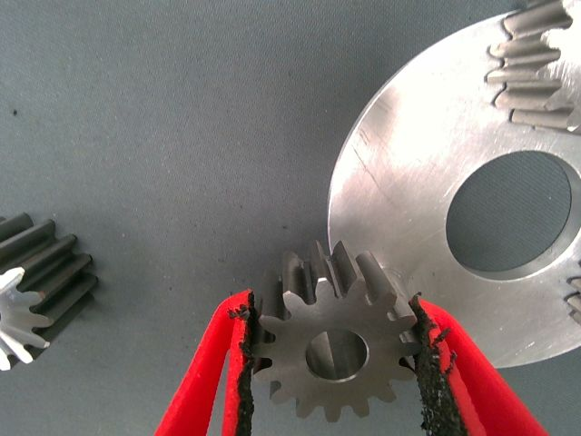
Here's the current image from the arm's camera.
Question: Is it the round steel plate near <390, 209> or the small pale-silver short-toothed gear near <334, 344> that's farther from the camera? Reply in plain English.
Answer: Measured from the camera, the farther of the round steel plate near <390, 209> and the small pale-silver short-toothed gear near <334, 344> is the round steel plate.

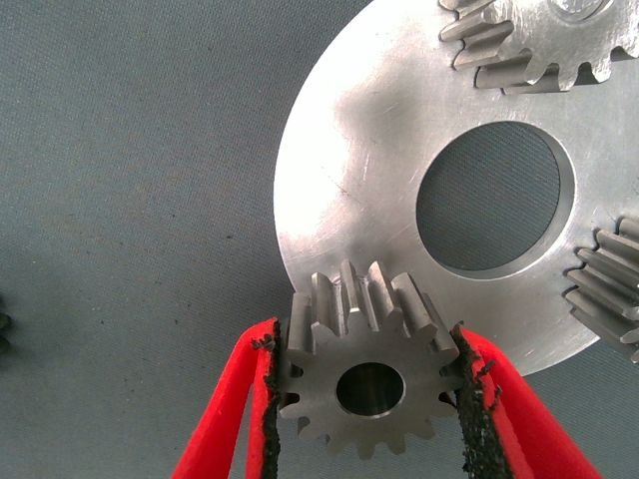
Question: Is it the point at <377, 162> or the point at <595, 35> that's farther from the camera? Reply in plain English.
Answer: Measured from the camera, the farther of the point at <377, 162> and the point at <595, 35> is the point at <377, 162>.

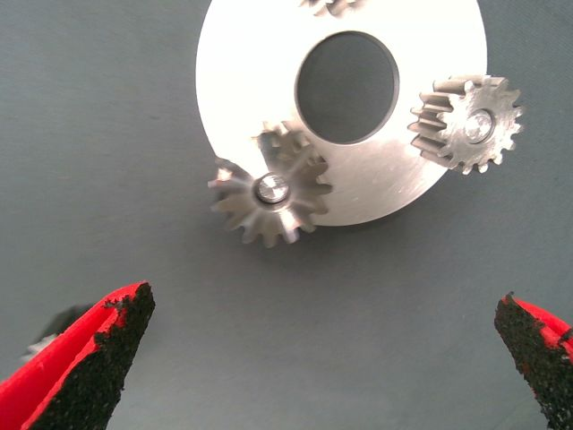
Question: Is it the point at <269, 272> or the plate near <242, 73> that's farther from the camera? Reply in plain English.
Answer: Measured from the camera, the farther of the point at <269, 272> and the plate near <242, 73> is the point at <269, 272>.

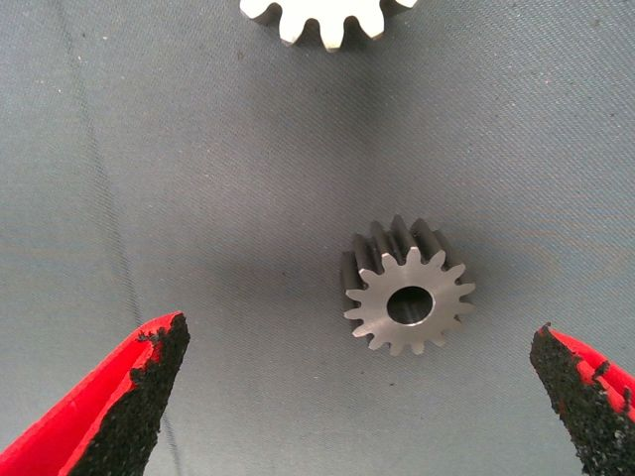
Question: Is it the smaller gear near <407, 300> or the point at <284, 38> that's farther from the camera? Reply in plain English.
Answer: Measured from the camera, the farther of the smaller gear near <407, 300> and the point at <284, 38> is the smaller gear near <407, 300>.

